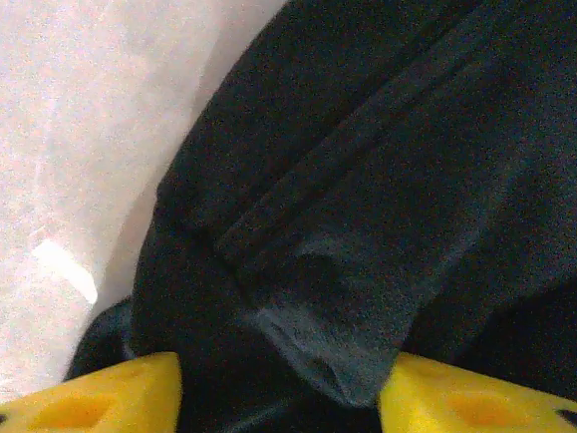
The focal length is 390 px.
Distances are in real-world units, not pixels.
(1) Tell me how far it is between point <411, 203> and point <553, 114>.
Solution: 4.0 cm
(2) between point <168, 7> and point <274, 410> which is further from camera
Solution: point <274, 410>
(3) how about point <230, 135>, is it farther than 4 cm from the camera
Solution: yes
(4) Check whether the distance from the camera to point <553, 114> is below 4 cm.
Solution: no
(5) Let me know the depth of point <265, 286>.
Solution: 8.5 cm
